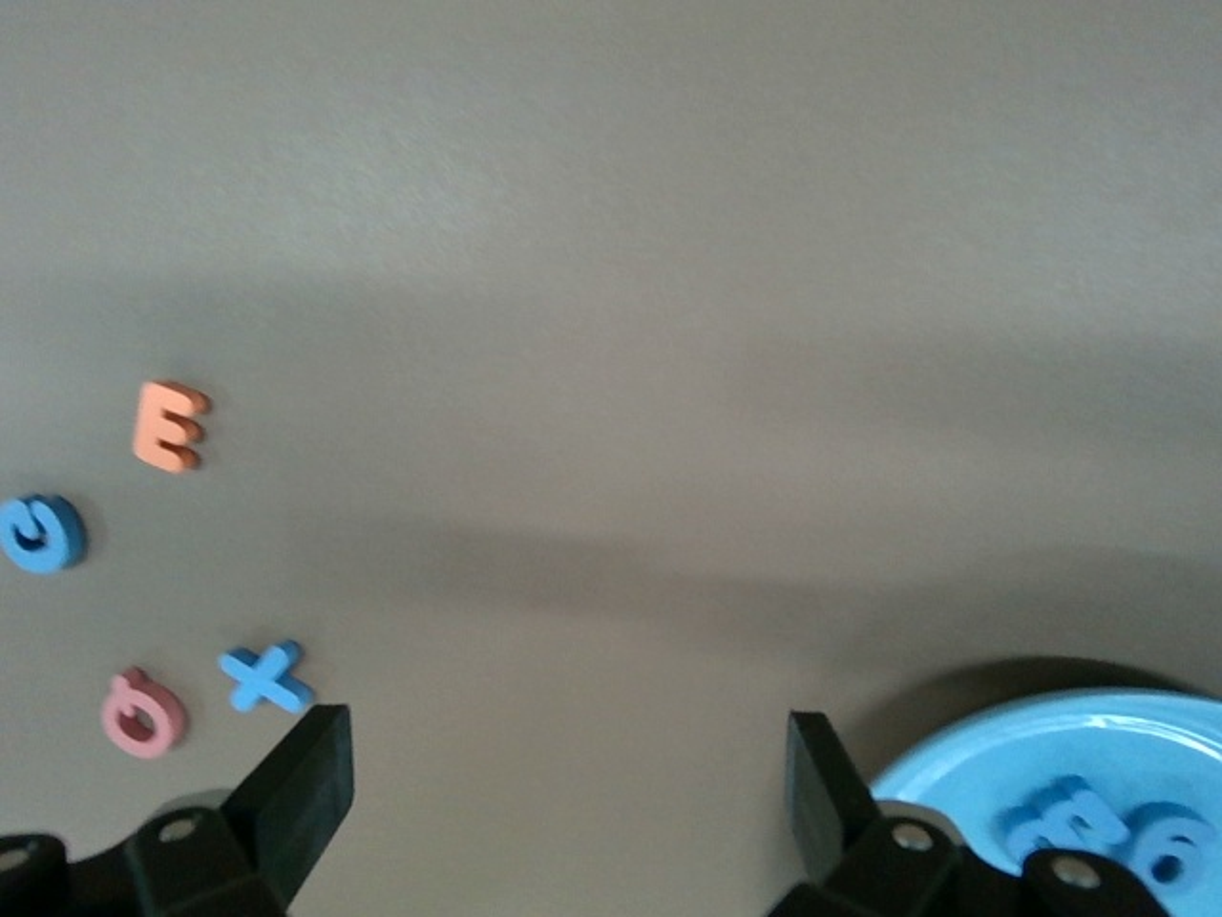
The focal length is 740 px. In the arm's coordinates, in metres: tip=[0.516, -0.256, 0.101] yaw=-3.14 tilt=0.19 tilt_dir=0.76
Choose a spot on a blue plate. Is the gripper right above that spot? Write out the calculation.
Blue plate: pixel (995, 736)
Going straight down, the gripper lands at: (630, 573)
Offset right in the image ≈ 0.126 m
Offset up in the image ≈ -0.051 m
Image right, in the arm's axes = (cos(yaw), sin(yaw)) = (cos(-3.14), sin(-3.14)) = (-1.000, -0.002)
Image up, in the arm's axes = (-sin(yaw), cos(yaw)) = (0.002, -1.000)
Move = offset right × image right + offset up × image up = 0.126 × (-1.000, -0.002) + (-0.051) × (0.002, -1.000) = (-0.126, 0.051) m
Goal = tip + move = (0.516, -0.256) + (-0.126, 0.051) = (0.390, -0.205) m
Distance to move = √((-0.126)² + 0.051²) = 0.136 m
Lined up (within 0.02 m)? 0.136 ≥ 0.02, so no
